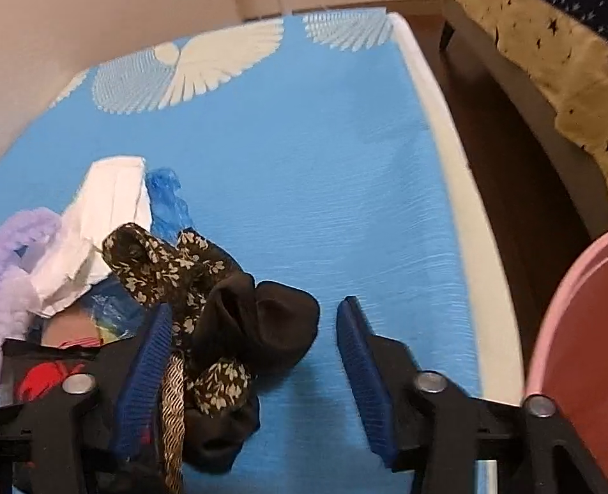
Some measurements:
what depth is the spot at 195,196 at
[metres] Approximately 0.250 m.
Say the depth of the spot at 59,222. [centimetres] Somewhere near 17.6 cm.
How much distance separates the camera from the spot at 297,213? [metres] The depth is 0.221 m.
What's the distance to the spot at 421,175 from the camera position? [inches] About 8.4 in from the camera.
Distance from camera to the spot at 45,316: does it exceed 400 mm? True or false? false
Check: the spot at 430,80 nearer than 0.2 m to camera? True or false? false
